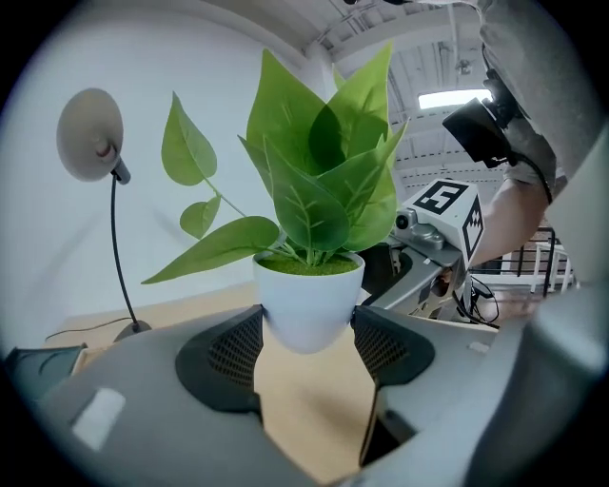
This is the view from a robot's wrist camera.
Q: Depth reading at the spot at pixel x=412, y=162? Reply in plain English.
A: It's 137.3 inches away.
Q: camera to the spot at pixel x=333, y=296 distance pls
Reply in plain English.
A: Approximately 2.7 inches.
Q: Measure the white pot at pixel x=310, y=297 to the spot at pixel x=291, y=331, straight line. Reply in plain English.
A: Roughly 1.2 inches in a straight line.
Q: Tell me the distance between the camera and the white pot at pixel x=310, y=297. Reply in plain English.
A: Its depth is about 2.7 inches.
Q: Estimate the distance between the camera and the spot at pixel x=262, y=311. Reply in plain English.
A: I'd say 3.2 inches.
Q: Tell me whether the spot at pixel x=245, y=179 is closer to the camera than the spot at pixel x=305, y=304.
A: No.
Q: Figure out whether the spot at pixel x=203, y=278 or the spot at pixel x=291, y=331 is nearer the camera. Reply in plain English.
A: That's the spot at pixel x=291, y=331.
